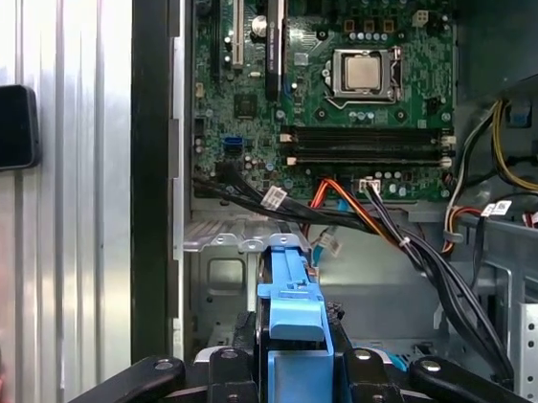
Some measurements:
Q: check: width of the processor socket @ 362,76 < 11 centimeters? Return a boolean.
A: True
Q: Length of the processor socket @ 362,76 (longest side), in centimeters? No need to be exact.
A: Approximately 7 centimeters
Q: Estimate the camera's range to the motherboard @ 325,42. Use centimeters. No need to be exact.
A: Approximately 35 centimeters
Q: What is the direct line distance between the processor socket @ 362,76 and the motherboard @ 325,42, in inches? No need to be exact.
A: Approximately 2 inches
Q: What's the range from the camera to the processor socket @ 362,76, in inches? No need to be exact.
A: Approximately 14 inches
